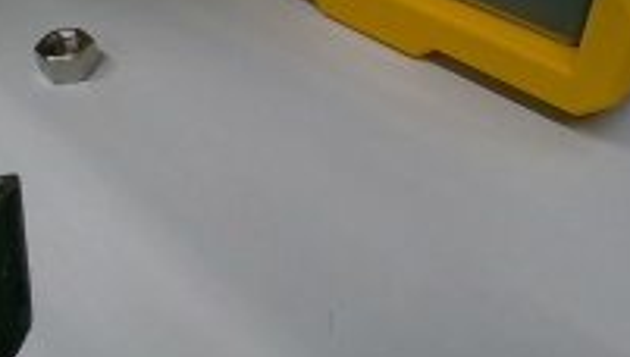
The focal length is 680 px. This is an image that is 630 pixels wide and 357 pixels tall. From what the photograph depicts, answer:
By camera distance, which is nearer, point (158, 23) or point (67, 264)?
point (67, 264)

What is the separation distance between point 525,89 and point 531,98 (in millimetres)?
15

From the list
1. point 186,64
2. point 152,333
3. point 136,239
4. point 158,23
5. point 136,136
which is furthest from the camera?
point 158,23

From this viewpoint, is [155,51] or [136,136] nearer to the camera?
[136,136]

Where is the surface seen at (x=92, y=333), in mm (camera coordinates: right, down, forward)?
(-60, 42, 185)

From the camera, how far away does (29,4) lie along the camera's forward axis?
30.5 cm

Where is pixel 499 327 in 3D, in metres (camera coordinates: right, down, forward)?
(0.049, 0.040, 0.186)

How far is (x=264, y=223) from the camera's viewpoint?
0.694ft

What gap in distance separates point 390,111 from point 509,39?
48 millimetres

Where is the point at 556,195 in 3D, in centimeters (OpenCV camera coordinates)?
(7.6, 0.5, 21.9)

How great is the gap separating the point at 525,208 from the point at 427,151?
0.123 ft

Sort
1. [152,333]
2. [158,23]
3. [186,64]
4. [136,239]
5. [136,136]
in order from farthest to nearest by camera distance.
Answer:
[158,23]
[186,64]
[136,136]
[136,239]
[152,333]

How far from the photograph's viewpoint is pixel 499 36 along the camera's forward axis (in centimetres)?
23.8

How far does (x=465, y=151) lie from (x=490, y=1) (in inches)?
2.27

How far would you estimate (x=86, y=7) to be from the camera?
0.988 feet

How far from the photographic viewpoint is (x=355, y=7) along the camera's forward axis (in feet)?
0.906

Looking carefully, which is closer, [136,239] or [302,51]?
[136,239]

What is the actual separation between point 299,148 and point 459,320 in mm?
81

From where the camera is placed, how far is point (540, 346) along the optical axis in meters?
0.182

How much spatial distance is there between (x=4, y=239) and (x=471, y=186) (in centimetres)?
17.2

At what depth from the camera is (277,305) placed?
191 millimetres

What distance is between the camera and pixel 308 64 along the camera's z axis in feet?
0.881

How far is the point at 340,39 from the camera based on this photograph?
281mm
